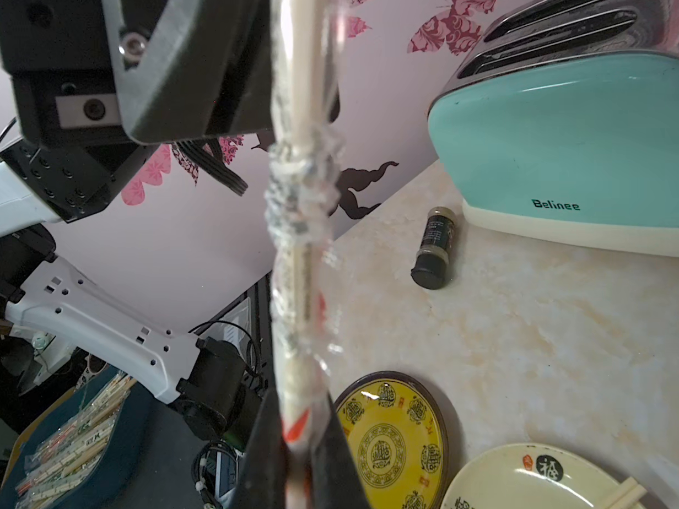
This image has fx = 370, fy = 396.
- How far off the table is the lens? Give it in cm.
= 37.1
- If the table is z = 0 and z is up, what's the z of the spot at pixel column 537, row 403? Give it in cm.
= 0.0
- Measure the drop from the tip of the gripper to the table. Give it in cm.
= 29.8
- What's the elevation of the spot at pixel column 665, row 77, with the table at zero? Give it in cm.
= 17.7
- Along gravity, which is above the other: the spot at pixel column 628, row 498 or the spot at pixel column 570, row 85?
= spot at pixel column 570, row 85
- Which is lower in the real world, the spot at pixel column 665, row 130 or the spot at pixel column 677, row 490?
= spot at pixel column 677, row 490
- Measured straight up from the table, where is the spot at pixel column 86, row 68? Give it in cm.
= 39.1
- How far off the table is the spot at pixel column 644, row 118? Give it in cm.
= 15.1
